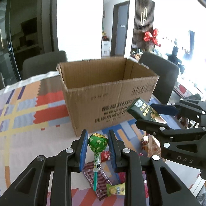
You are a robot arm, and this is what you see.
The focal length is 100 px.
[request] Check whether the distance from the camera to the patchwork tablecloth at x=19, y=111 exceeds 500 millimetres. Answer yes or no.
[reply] no
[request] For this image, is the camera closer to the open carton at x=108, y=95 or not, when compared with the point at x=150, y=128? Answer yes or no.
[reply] no
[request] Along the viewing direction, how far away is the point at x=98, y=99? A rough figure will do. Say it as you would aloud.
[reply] one hundred eighty millimetres
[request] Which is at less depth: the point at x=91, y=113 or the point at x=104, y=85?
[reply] the point at x=104, y=85
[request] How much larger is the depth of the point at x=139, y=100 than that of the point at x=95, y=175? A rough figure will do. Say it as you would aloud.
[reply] sixty-four millimetres
